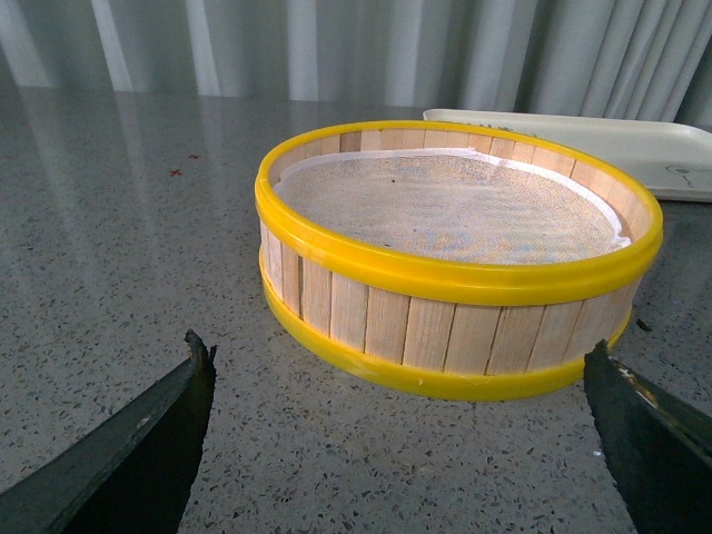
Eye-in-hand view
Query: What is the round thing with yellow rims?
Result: A round, open container
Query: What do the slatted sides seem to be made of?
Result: Light wood
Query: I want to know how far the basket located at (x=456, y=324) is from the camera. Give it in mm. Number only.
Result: 175
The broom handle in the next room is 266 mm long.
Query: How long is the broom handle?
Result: The broom handle is 266 mm long.
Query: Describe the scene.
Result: A round, open container with yellow rims and slatted sides sits on a dark, speckled surface. Behind it are a shallow, off-white tray and a pale, ridged backdrop. Two dark gripper fingers reach in from the lower corners.
